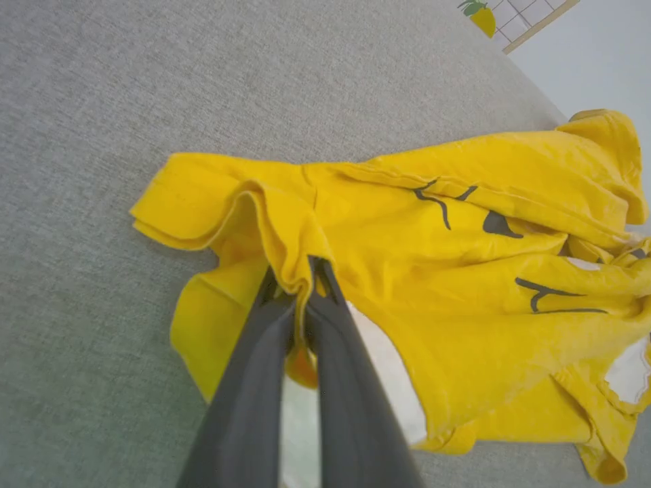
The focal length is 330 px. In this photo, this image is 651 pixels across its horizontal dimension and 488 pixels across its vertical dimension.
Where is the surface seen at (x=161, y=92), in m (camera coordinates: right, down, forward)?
(-0.066, -0.061, 0.124)

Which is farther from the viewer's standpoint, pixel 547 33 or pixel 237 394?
pixel 547 33

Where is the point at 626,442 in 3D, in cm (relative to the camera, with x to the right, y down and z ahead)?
(20.1, 13.4, 23.7)

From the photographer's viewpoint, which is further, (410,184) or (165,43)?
(410,184)

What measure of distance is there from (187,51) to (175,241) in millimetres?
86

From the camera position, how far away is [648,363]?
0.285 meters

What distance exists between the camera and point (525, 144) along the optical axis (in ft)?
0.764

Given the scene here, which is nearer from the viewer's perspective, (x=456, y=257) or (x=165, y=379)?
(x=165, y=379)

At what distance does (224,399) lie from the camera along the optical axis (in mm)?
59

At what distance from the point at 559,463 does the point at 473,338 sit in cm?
13.6

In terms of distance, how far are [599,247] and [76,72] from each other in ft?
1.046

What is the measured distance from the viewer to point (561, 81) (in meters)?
1.017

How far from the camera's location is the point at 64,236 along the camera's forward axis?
99 mm

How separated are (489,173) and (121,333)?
213 mm

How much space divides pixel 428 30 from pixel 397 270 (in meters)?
0.200

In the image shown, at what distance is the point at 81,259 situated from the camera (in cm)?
10.1

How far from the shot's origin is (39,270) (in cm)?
9.4

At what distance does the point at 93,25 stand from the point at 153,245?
9.2 centimetres

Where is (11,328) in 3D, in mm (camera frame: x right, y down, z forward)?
(-94, 26, 88)

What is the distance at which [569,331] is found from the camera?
18.5 centimetres

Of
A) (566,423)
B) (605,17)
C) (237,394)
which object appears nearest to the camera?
(237,394)

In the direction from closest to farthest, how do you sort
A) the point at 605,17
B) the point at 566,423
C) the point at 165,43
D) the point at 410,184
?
1. the point at 165,43
2. the point at 410,184
3. the point at 566,423
4. the point at 605,17

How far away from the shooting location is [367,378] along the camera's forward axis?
6.4 centimetres
